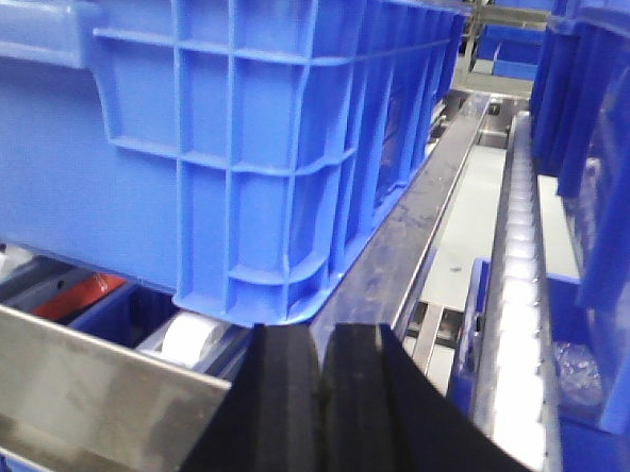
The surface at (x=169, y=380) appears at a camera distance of 22.1 centimeters.
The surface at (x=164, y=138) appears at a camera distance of 24.8 centimeters.
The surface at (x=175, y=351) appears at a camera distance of 26.1 centimeters.
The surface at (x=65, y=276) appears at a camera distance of 32.7 centimeters.
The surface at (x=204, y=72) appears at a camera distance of 22.5 centimeters.
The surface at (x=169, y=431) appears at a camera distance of 23.0 centimeters.
